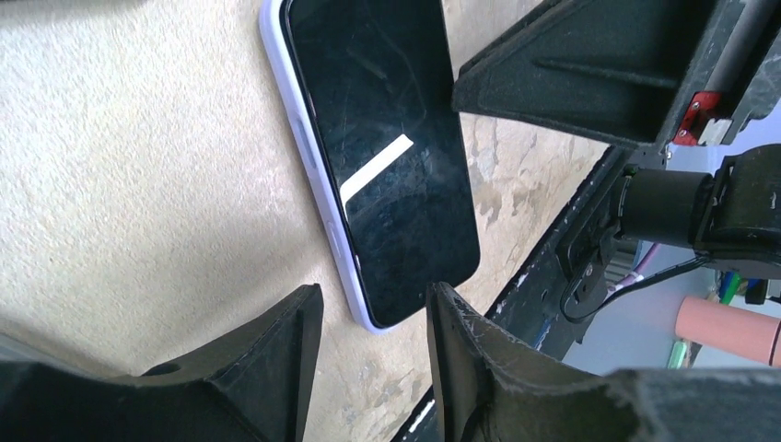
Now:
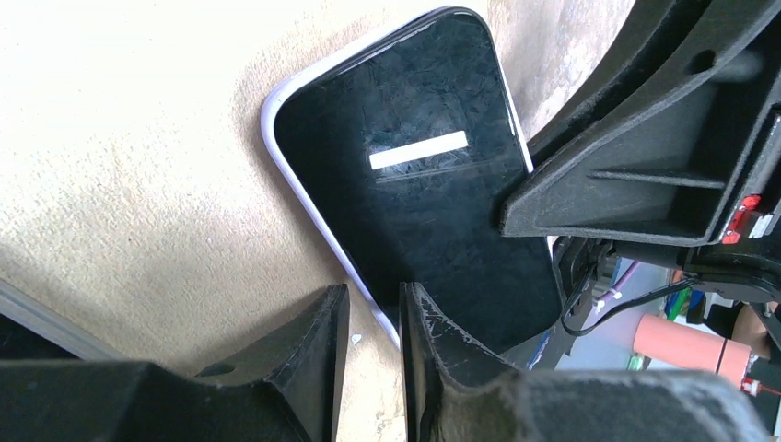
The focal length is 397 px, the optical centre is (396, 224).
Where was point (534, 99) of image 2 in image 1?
hidden
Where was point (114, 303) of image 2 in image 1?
[44, 314]
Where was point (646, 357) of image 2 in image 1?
[695, 343]
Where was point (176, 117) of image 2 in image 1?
[81, 150]
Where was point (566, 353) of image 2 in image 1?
[578, 341]
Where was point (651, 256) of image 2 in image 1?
[663, 236]
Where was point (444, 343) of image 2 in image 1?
on the gripper
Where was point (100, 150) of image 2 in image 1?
[10, 185]
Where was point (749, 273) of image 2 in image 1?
[764, 248]
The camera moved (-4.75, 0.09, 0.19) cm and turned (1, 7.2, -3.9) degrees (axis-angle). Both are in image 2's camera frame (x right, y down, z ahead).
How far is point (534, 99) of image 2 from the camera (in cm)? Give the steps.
Match in image 1: hidden, so can't triangulate
Depth ≈ 23.7 cm
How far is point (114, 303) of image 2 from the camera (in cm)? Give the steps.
Match in image 1: (44, 314)
Lens distortion: small
With the camera's turn undone = (44, 314) rotated by (-1, -7.2, 3.9) degrees = (-65, 305)
Disparity in x = -65 − 114 = -179 px
Pixels from centre = -65 − 396 = -461 px
Depth = (focal length × move right − pixels from centre × move ahead) / disparity = (397 × (-4.75) − (-461) × 0.19) / (-179) = (-1885.75 − (-87.59)) / (-179) = -1798.16 / (-179) = 10.0 cm
